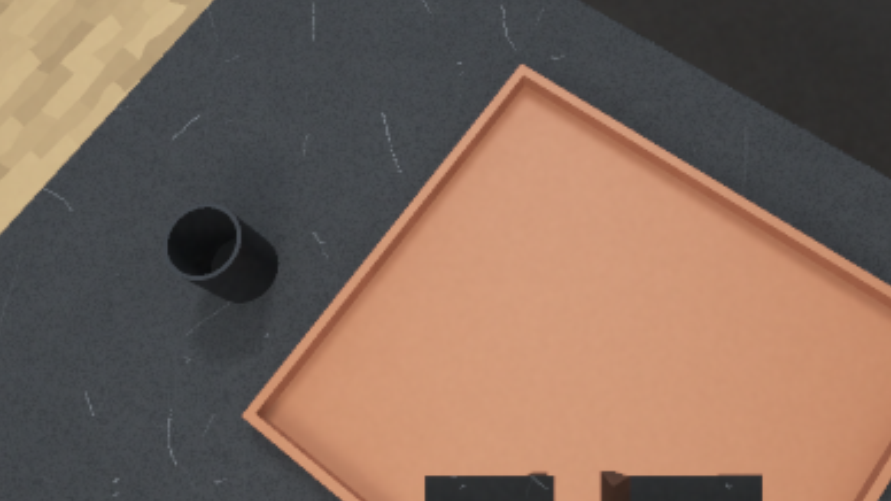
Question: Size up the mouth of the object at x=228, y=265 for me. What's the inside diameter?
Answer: About 1.6 in

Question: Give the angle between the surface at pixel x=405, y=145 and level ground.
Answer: About 0°

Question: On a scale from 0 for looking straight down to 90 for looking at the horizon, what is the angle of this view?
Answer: About 21°

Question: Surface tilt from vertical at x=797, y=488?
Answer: About 90°

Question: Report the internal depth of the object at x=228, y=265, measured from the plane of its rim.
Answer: About 2.0 in

